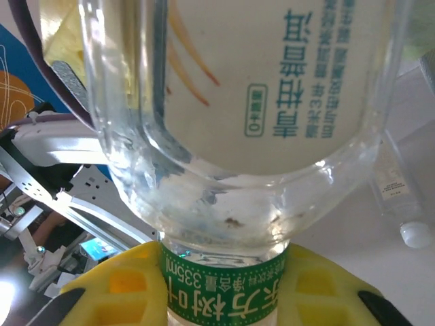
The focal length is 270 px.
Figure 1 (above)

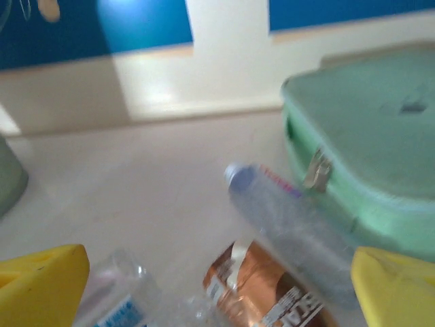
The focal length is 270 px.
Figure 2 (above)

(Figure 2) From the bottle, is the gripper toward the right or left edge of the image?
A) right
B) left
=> B
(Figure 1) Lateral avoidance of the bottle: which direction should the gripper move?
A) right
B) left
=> B
